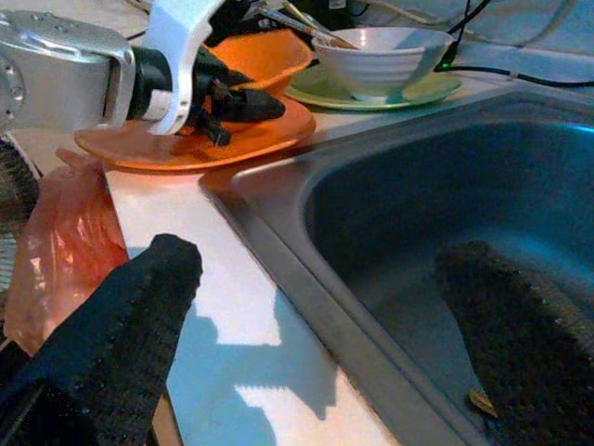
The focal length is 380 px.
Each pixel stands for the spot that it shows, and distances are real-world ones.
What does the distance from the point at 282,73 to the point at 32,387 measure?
11.21 inches

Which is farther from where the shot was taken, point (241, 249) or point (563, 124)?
point (563, 124)

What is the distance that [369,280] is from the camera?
40.0 cm

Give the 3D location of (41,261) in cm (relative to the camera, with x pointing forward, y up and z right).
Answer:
(47.4, -5.7, -32.9)

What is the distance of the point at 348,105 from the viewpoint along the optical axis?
410 millimetres

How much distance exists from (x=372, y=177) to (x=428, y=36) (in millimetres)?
235

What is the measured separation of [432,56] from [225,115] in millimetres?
241

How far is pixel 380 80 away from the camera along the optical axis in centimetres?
40.1

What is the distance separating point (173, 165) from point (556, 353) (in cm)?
28.3

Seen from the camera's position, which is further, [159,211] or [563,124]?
[563,124]

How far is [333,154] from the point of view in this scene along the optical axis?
33.4 cm

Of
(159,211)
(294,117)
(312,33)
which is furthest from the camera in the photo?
(312,33)

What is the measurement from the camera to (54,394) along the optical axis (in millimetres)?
52

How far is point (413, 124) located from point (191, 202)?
24.3cm

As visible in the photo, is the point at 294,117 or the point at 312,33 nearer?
the point at 294,117

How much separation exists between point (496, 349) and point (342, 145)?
287mm

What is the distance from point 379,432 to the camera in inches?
5.30

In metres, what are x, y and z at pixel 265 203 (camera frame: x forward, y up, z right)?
(0.269, 0.010, -0.023)

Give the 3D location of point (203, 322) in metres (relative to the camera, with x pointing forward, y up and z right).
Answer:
(0.182, -0.052, -0.046)

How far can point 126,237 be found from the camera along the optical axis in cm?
24.8

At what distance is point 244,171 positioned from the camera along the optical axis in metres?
0.305

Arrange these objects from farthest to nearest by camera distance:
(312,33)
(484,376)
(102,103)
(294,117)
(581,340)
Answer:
(312,33) → (294,117) → (102,103) → (484,376) → (581,340)

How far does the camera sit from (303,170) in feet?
1.017
